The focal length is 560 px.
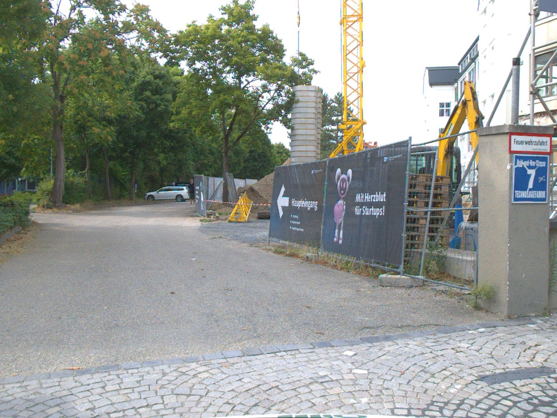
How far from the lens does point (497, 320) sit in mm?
6031

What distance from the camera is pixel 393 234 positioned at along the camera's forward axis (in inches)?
330

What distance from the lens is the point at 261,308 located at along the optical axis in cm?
690

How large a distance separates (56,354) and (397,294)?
4.44 meters

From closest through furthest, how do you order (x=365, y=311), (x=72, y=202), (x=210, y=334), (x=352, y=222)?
(x=210, y=334) < (x=365, y=311) < (x=352, y=222) < (x=72, y=202)

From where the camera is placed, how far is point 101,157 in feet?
158

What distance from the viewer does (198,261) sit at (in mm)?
11624

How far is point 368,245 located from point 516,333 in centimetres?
375

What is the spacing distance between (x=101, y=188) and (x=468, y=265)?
1516 inches

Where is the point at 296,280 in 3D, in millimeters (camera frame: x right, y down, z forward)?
(281, 1082, 8854)

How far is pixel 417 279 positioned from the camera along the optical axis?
7845 millimetres

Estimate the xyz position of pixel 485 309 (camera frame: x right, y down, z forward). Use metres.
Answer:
(2.33, 1.08, 6.28)

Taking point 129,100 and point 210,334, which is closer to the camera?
point 210,334

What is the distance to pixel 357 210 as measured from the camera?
32.3 ft

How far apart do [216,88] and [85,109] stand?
715 cm

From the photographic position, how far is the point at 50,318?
6.35 m

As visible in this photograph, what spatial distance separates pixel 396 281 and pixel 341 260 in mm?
2507

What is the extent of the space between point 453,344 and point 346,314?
1472mm

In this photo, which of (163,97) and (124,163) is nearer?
(163,97)

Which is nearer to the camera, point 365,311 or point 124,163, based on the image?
point 365,311

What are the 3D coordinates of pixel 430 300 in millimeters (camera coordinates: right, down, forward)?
(1937, 1114, 7116)

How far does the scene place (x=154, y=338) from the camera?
5.51 metres

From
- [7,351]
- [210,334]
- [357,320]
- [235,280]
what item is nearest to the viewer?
[7,351]
